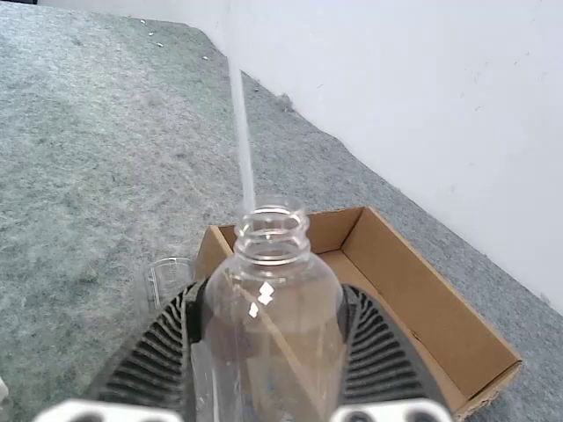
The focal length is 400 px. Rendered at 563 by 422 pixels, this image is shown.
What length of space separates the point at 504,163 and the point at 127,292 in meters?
0.377

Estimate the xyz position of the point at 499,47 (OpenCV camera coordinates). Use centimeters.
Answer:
(20.2, -15.8, 38.3)

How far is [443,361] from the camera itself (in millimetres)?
294

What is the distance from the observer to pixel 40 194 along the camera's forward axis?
275 mm

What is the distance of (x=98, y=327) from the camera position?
217mm

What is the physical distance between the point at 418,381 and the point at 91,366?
178 mm

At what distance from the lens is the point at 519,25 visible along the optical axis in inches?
14.41

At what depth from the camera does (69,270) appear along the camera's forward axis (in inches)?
9.41

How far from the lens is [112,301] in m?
0.233

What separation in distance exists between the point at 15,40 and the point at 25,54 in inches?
1.18

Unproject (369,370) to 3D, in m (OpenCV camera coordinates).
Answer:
(0.018, 0.036, 0.090)

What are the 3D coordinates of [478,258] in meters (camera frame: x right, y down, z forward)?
(0.213, 0.053, 0.451)

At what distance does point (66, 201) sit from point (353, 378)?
25.9 centimetres

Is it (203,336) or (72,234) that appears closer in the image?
(203,336)

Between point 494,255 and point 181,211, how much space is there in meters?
0.351

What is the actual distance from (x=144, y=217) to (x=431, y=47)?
34.3 centimetres

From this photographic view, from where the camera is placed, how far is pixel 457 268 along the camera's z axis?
1.381 feet

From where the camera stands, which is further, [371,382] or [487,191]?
[487,191]

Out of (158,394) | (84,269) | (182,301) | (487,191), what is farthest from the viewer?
(487,191)

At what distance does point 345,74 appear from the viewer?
0.516 m

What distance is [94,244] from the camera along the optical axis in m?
0.260

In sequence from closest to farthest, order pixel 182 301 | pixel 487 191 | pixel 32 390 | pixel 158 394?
pixel 158 394 < pixel 182 301 < pixel 32 390 < pixel 487 191

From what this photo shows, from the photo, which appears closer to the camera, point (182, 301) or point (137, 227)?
point (182, 301)
